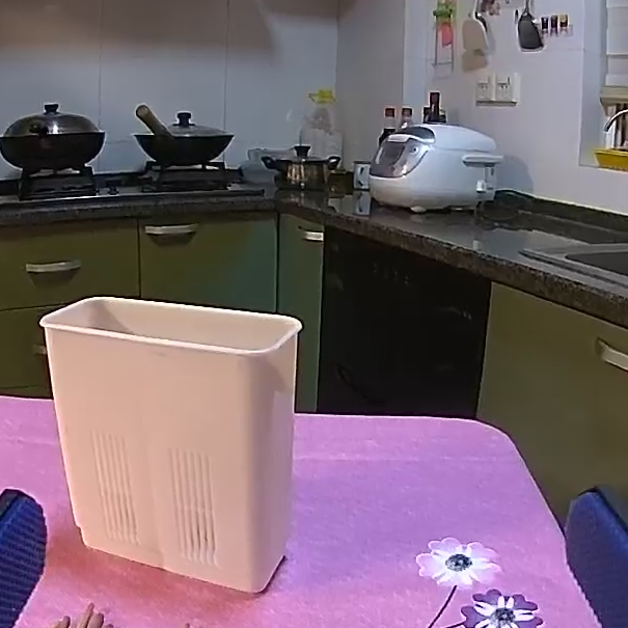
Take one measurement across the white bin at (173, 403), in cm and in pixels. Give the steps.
Actual size: about 16.5 cm
Edges: (157, 567), (172, 304)
Size in pixels = sqrt((172 - 157)^2 + (567 - 304)^2) = 263 px
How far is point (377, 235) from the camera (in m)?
1.342
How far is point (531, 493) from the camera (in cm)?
47.2
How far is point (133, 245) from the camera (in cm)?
164.7
